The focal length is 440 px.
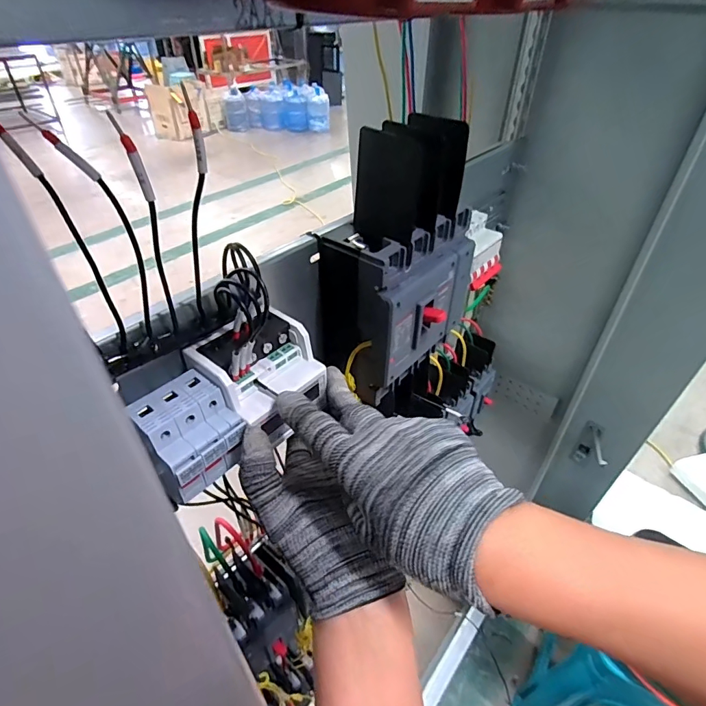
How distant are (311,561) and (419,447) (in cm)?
10.2

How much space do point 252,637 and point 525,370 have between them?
60.9cm

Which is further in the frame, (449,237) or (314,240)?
(449,237)

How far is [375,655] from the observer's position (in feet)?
0.854

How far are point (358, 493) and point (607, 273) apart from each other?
0.570m

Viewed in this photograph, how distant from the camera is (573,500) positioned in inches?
39.55

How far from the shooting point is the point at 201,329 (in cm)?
30.3

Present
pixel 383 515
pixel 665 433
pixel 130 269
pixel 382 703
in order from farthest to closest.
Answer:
pixel 130 269 > pixel 665 433 > pixel 382 703 > pixel 383 515

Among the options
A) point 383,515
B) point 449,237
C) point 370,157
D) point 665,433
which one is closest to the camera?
point 383,515

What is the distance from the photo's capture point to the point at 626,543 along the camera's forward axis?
245 millimetres

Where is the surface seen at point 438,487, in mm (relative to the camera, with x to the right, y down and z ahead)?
(44, 70, 229)

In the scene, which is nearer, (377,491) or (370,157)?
(377,491)

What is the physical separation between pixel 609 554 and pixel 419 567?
108 millimetres

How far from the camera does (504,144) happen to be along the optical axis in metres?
0.587

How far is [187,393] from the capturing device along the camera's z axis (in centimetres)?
28.4

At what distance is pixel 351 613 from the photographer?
0.870 ft

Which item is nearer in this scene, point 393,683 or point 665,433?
point 393,683

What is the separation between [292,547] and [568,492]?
925 mm

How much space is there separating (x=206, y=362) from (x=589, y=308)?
0.607 metres

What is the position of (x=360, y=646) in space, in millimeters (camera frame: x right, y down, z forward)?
(5, 174, 261)

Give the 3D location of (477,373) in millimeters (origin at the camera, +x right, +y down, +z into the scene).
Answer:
(210, 35, 741)

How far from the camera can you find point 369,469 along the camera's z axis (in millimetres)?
229

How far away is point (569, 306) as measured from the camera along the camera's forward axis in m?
0.702
